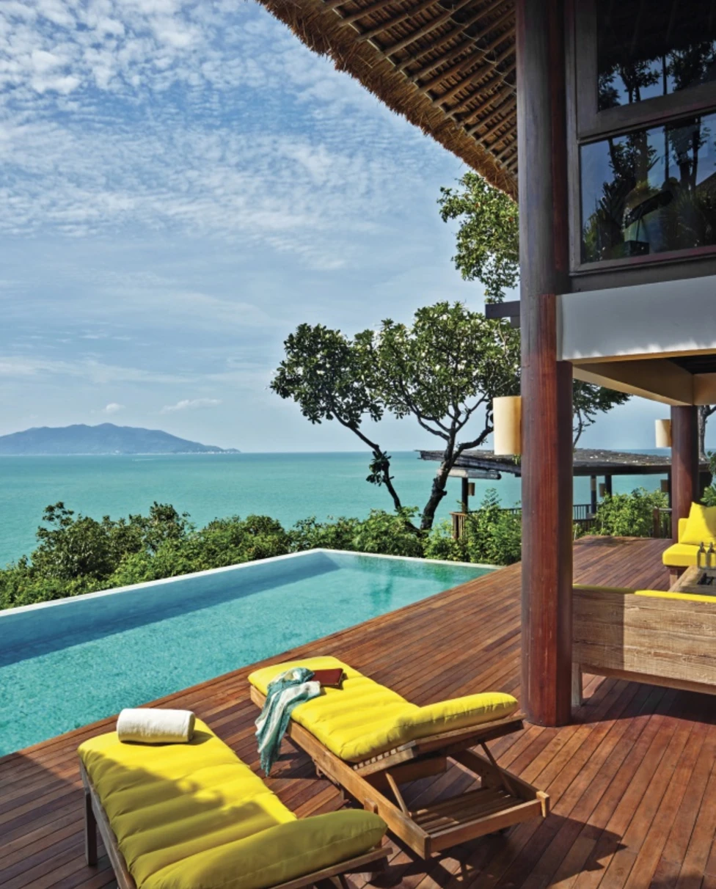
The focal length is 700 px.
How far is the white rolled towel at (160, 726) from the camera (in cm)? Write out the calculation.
Edges: (116, 724), (194, 728)
Real size ≈ 32.3 cm
Size in the image = √((194 - 116)² + (728 - 724)²) = 78 px
Depth = focal length × real size / size in the image = 700 × 32.3 / 78 = 289.9 cm
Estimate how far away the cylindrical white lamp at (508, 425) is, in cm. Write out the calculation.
Edges: (507, 396), (507, 455)
Real size ≈ 35.4 cm
Size in the image = 455 - 396 = 59 px
Depth = focal length × real size / size in the image = 700 × 35.4 / 59 = 420.0 cm
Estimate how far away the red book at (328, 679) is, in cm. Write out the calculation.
Edges: (312, 677), (344, 677)
Real size ≈ 16.5 cm
Size in the image = 344 - 312 = 32 px
Depth = focal length × real size / size in the image = 700 × 16.5 / 32 = 360.9 cm
